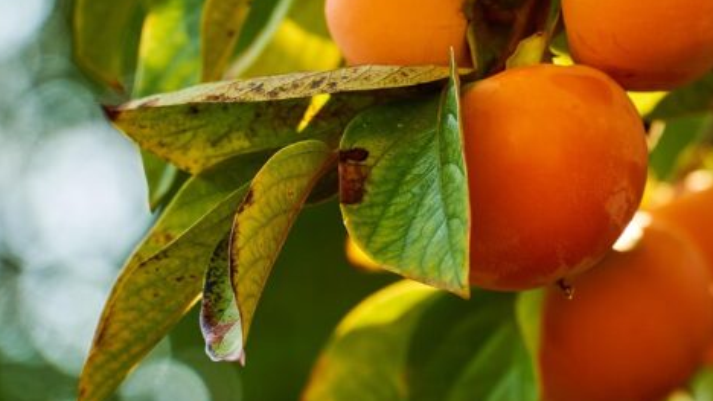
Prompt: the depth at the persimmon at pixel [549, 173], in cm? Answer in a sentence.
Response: The distance between the lens and the persimmon at pixel [549, 173] is 63.7 centimeters.

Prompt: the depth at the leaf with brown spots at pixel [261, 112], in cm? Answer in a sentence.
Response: The distance between the lens and the leaf with brown spots at pixel [261, 112] is 68.7 centimeters.

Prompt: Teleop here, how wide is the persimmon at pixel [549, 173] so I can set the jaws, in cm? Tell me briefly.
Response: Width-wise, the persimmon at pixel [549, 173] comes in at 6.6 centimeters.

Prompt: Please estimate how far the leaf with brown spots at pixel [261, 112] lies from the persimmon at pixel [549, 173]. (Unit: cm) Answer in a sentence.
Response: A string stretched from the leaf with brown spots at pixel [261, 112] to the persimmon at pixel [549, 173] would measure 10.3 centimeters.

